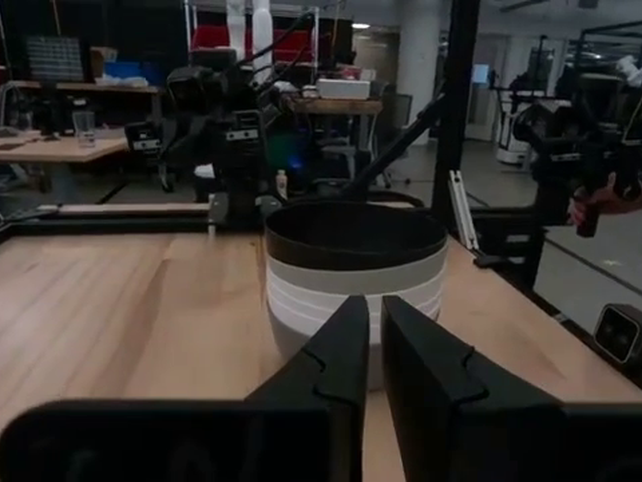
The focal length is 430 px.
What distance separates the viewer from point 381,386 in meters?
0.35

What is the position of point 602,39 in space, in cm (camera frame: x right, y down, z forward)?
(303.8, -217.4, 450.7)

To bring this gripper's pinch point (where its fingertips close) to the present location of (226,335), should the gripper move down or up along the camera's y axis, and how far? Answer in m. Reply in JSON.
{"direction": "down", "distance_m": 0.074}

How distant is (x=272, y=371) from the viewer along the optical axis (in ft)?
1.26

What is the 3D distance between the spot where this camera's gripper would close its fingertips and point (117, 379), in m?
0.34

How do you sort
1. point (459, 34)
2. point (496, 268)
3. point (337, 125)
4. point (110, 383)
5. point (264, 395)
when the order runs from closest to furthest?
point (264, 395)
point (110, 383)
point (496, 268)
point (459, 34)
point (337, 125)

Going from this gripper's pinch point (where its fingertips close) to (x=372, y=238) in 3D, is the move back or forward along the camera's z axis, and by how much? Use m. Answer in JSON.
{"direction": "forward", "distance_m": 0.323}

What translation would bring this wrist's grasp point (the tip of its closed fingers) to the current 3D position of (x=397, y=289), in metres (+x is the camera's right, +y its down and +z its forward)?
(0.041, 0.016, 0.206)

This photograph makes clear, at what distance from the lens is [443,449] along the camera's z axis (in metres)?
0.06

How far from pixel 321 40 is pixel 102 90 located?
1875 millimetres

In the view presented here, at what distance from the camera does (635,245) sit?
323.5 cm

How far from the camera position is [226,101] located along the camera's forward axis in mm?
598

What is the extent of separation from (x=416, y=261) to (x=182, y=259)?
0.40 meters

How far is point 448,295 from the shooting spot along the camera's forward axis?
1.743 feet

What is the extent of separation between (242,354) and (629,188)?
483mm

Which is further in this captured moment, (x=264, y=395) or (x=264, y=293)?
(x=264, y=293)

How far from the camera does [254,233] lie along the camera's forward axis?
0.72 metres

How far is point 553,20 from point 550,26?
5.8cm

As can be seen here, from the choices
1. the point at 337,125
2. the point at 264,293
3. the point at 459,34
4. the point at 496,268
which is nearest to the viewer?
the point at 264,293

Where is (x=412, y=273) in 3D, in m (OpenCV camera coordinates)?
(0.068, 0.024, 0.316)

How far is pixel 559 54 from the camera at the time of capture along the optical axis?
15.025 feet

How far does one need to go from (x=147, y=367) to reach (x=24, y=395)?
9.1 cm

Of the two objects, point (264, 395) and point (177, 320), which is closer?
point (264, 395)

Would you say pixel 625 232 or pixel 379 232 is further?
pixel 625 232

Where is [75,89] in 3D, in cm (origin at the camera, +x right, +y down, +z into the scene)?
(-201.2, -124.6, 363.5)

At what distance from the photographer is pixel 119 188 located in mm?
3775

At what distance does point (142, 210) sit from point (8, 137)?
73.49 inches
